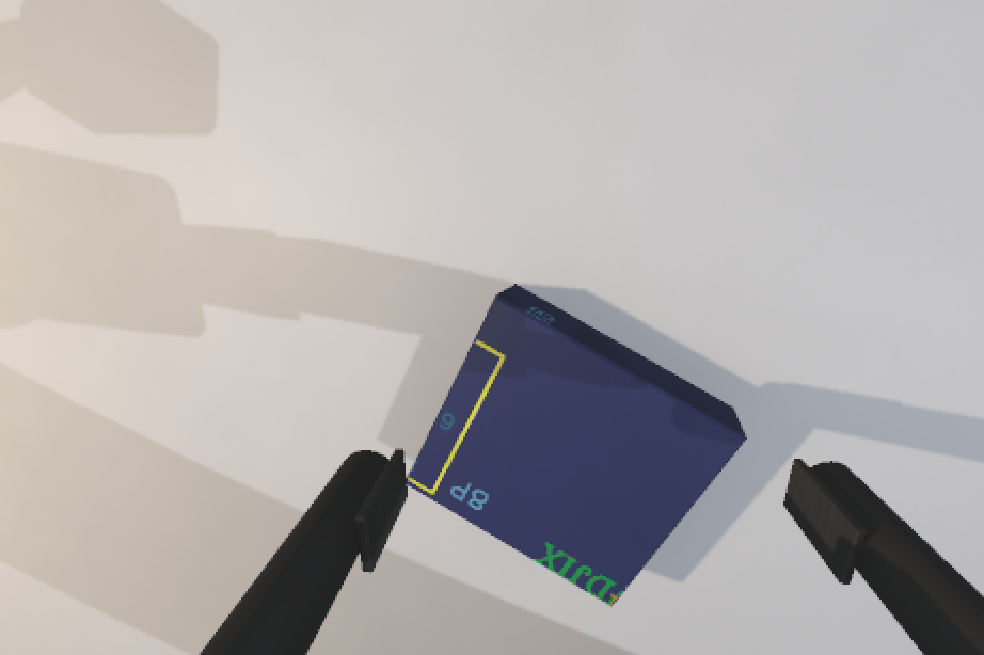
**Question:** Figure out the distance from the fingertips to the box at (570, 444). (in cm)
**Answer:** About 5.1 cm.

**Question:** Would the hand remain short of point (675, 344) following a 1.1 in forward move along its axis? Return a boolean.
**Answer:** True

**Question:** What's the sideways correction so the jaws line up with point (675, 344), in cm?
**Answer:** Right by 3.1 cm.

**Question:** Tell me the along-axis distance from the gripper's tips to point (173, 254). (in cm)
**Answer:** About 10.1 cm.

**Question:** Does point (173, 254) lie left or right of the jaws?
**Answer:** Left.

